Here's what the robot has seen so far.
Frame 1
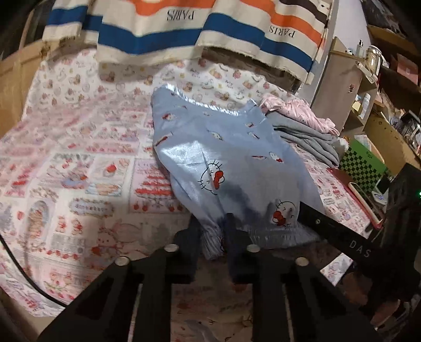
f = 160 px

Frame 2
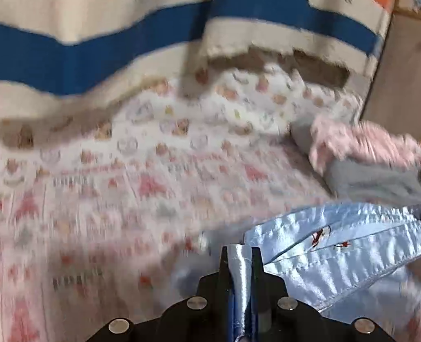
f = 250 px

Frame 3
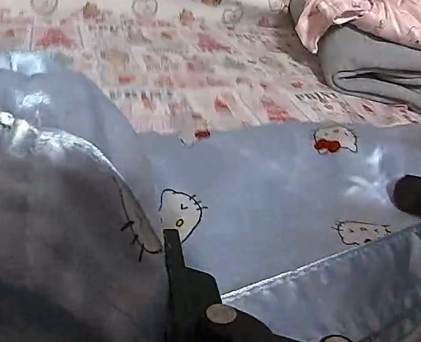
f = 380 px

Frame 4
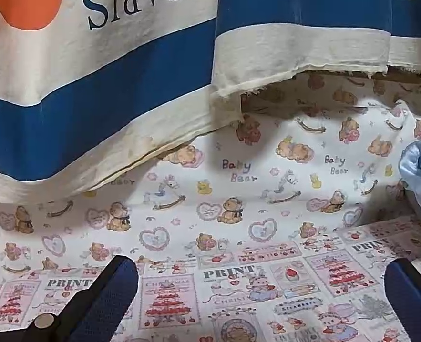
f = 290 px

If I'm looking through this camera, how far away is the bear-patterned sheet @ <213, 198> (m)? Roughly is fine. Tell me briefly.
Around 0.32 m.
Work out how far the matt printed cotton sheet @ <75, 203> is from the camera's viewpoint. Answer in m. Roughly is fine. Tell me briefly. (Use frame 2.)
It's about 0.27 m away.
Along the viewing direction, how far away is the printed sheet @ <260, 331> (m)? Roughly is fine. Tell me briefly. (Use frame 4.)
Maybe 0.21 m.
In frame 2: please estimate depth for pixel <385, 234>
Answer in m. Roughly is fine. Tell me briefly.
0.18 m or so.
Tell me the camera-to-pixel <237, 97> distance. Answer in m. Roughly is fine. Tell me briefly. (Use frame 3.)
Somewhere near 0.32 m.
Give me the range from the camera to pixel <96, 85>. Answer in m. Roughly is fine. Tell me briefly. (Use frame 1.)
The depth is 0.36 m.
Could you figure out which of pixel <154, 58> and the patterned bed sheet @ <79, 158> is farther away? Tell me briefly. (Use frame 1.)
Pixel <154, 58> is further.
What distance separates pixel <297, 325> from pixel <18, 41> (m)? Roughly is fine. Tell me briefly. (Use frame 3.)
Approximately 0.35 m.
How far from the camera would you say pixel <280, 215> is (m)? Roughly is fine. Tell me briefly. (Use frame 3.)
Its depth is about 0.17 m.
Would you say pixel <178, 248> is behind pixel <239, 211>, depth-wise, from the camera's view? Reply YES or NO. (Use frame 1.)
NO
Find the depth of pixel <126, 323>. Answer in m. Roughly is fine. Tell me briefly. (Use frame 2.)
I'd say 0.06 m.
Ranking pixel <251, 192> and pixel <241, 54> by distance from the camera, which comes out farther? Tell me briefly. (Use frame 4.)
Probably pixel <251, 192>.
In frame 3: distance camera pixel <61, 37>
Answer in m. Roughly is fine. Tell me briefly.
Pixel <61, 37> sits about 0.35 m away.
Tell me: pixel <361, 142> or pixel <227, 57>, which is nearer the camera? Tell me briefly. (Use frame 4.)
Pixel <227, 57> sits closer.
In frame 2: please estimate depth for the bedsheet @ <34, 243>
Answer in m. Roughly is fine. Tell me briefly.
Depth: 0.21 m.
